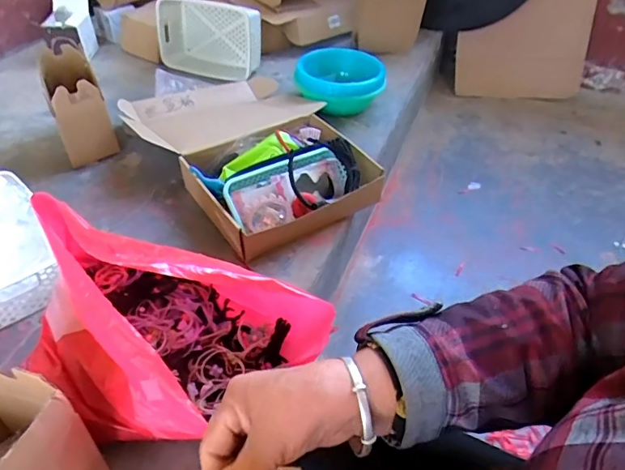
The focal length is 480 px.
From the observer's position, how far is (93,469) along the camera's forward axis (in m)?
0.56

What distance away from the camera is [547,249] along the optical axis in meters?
1.21

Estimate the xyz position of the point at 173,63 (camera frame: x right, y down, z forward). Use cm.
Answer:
(-44.7, -55.2, 155.1)

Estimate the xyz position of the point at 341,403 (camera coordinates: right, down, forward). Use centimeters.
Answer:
(1.8, 10.3, 29.6)

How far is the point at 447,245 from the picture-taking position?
47.20 inches

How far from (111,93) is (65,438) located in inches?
47.18

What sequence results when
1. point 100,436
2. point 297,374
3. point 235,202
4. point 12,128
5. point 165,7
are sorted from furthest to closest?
point 165,7
point 12,128
point 235,202
point 100,436
point 297,374

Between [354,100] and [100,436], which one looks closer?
[100,436]

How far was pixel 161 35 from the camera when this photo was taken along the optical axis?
149.2 cm

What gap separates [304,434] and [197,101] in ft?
3.81

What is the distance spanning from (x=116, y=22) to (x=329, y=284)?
4.118ft

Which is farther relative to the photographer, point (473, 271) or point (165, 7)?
point (165, 7)

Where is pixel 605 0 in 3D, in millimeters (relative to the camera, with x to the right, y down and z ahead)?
(881, -703, 1444)

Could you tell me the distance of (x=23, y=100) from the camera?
4.357 feet

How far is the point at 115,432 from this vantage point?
60.7 cm

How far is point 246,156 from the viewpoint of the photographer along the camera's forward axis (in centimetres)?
100.5

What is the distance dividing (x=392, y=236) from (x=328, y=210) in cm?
34.9

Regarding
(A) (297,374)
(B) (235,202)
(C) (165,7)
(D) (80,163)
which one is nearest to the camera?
(A) (297,374)

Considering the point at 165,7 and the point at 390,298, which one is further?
the point at 165,7

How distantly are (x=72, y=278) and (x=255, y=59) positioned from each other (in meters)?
1.12

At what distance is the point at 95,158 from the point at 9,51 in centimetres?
76.3

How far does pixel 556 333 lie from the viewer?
0.33 m

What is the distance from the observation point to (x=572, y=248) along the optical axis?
1216 millimetres
